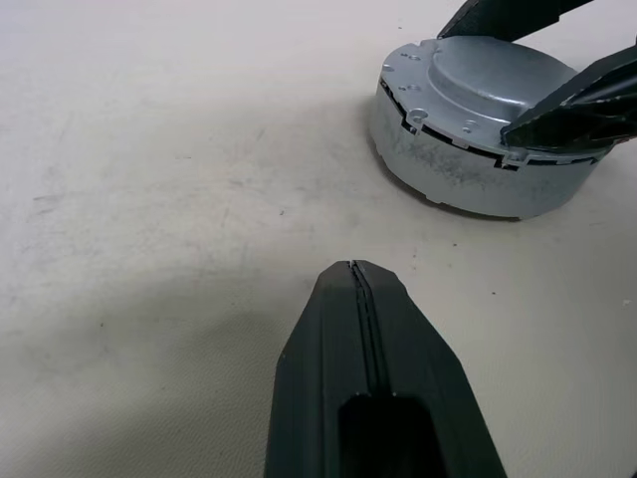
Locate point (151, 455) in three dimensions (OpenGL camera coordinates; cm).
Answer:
(-4.1, -5.3, -9.6)

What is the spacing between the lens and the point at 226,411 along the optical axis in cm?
10.4

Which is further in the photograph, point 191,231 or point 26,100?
point 26,100

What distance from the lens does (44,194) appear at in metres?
0.15

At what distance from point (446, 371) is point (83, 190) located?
151mm

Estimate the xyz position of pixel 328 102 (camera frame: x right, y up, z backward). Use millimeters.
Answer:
(7, 73, -205)

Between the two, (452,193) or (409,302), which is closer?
(409,302)

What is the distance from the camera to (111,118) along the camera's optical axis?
7.31 inches

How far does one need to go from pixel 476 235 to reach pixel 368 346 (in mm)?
105

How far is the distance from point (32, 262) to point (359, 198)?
0.393ft

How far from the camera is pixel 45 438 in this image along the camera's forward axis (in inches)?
3.84

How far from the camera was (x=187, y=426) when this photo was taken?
101 mm

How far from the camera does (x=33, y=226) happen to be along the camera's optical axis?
5.55 inches

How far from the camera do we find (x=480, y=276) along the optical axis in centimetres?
14.0

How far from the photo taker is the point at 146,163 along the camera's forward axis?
0.17 meters

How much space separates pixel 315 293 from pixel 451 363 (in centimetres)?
2.9

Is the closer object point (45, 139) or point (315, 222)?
point (315, 222)

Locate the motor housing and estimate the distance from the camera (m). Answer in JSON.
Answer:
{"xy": [468, 169], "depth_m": 0.140}
